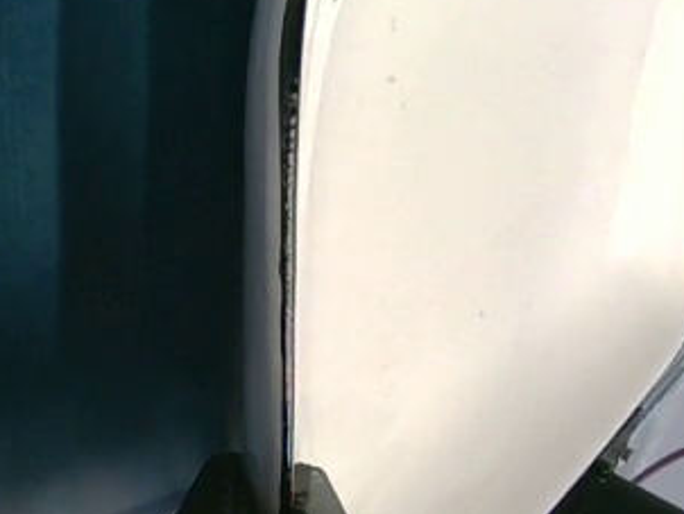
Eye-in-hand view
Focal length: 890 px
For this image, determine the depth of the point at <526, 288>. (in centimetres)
That's 23.8 centimetres.

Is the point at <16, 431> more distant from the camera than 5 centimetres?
Yes

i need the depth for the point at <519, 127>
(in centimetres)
Close to 20.8 centimetres.

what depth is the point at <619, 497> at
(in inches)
It's roughly 20.4 inches from the lens.

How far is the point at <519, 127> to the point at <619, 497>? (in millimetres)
Roughly 375 millimetres in a straight line.

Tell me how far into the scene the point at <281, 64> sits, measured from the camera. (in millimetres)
About 105 millimetres from the camera.

